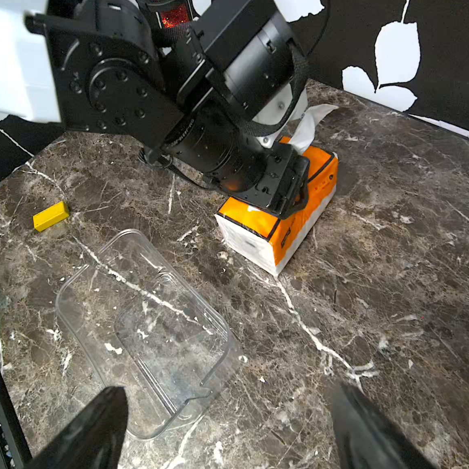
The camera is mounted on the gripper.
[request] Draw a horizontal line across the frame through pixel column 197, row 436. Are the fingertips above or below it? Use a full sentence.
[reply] In the frame, the fingertips are above pixel column 197, row 436.
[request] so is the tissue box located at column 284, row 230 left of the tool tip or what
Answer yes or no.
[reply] No
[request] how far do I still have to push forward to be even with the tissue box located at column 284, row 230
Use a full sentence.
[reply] The approach-axis offset between the TCP and the tissue box located at column 284, row 230 is 241mm.
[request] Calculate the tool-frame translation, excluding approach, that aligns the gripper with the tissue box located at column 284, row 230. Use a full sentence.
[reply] Aligning the claw with the tissue box located at column 284, row 230 in the gripper's own frame takes 70mm to the right and 51mm down.
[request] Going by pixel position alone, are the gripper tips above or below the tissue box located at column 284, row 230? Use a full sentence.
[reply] The gripper tips appear below the tissue box located at column 284, row 230 in the frame.
